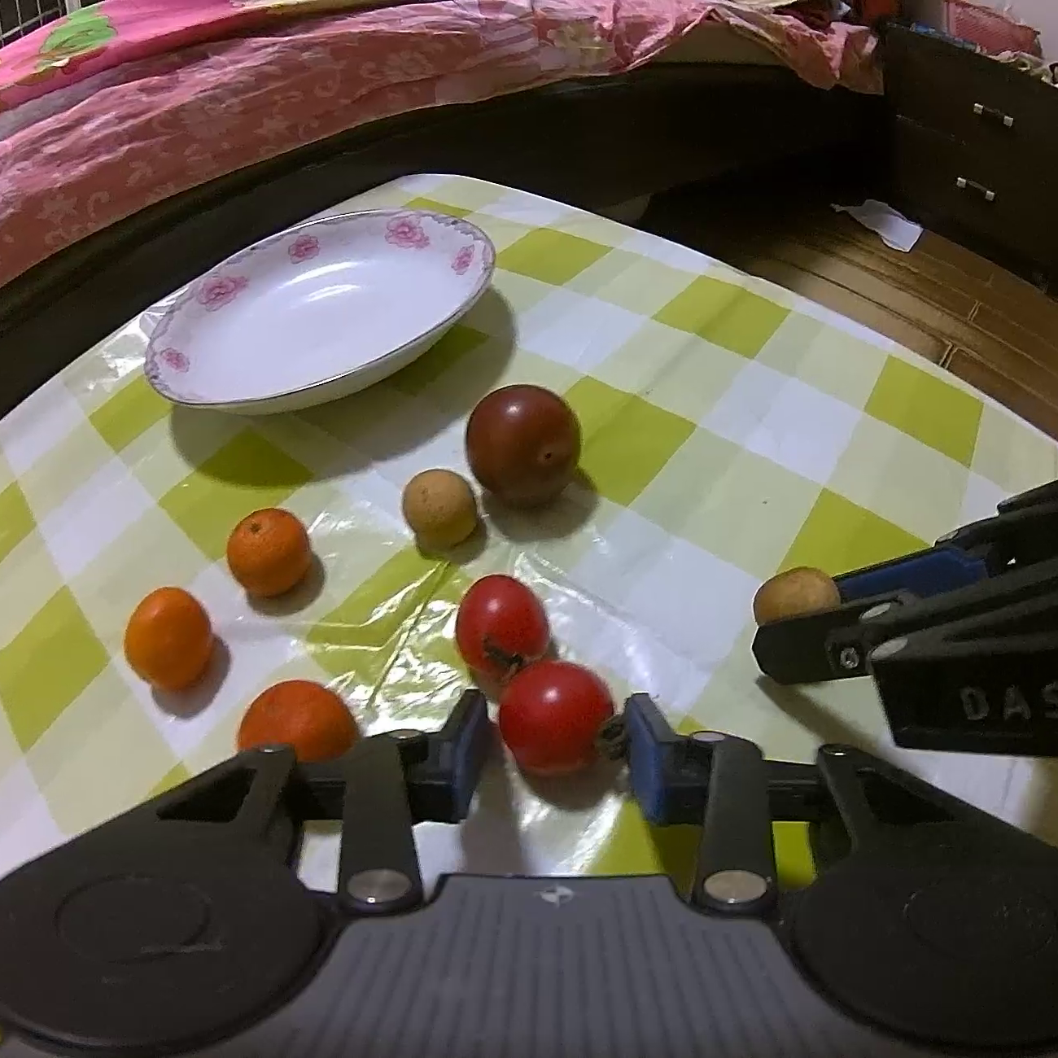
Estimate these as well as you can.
Input: Verify: width of the red tomato at pixel [556, 714] > 0.01 m? Write 1 for yes and 0 for no.
Output: 1
Input: Which one is more distant from the lens: the dark plum at pixel [523, 444] or the dark drawer chest at pixel [991, 155]?
Output: dark drawer chest
Input: From the camera's point of view, is the empty white floral plate at pixel [324, 306] or the red tomato at pixel [556, 714] farther away?
Output: empty white floral plate
